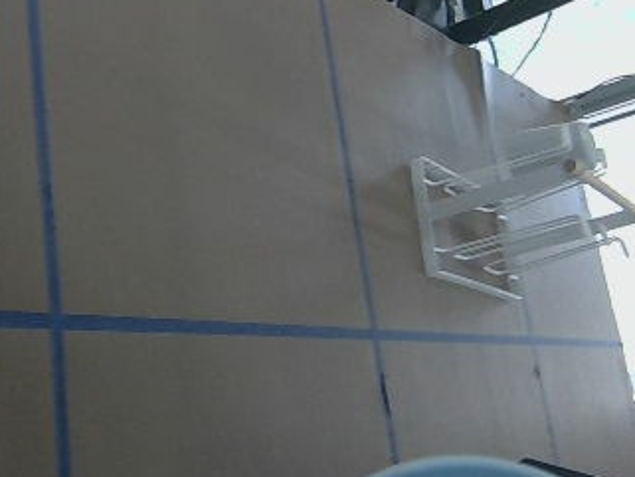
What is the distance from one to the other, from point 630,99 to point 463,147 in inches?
19.99

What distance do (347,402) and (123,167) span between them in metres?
0.30

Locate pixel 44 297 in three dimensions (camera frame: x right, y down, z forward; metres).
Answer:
(-0.164, 0.036, 0.542)

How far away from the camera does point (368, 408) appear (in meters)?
0.83

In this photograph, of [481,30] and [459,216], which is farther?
[481,30]

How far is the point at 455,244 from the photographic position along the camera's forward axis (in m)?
1.09

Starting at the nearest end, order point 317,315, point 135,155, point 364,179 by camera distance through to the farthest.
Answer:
point 135,155
point 317,315
point 364,179

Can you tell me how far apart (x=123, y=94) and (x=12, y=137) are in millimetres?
120

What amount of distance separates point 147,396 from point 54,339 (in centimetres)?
8.5

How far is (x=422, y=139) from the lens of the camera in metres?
1.09

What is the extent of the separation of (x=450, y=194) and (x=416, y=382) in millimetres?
268

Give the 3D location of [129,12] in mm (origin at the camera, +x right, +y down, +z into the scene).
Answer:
(-142, -171, 680)

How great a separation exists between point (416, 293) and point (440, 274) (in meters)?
0.06

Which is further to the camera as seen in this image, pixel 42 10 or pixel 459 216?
pixel 459 216

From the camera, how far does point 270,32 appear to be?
85.4cm

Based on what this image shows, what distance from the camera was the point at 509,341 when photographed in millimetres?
1151

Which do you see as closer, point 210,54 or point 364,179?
point 210,54

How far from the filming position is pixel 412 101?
1089mm

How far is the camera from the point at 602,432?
4.412 feet

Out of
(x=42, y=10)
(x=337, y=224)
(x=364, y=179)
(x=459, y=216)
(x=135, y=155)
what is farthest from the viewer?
(x=459, y=216)

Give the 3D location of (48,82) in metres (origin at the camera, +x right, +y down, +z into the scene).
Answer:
(-0.177, -0.103, 0.588)

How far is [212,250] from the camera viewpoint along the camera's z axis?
0.70m

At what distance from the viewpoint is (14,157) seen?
54.8 centimetres
